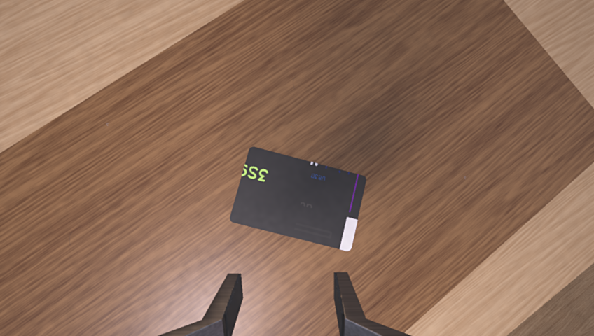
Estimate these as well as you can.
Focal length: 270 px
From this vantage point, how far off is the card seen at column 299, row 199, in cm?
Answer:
18.7
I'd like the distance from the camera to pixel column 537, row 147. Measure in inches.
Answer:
8.1
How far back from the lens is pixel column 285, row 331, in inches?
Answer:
7.0
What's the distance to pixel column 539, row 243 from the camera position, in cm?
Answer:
19.8
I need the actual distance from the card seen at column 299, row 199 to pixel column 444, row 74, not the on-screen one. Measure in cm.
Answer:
14.7
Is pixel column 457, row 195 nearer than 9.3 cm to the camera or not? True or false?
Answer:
false
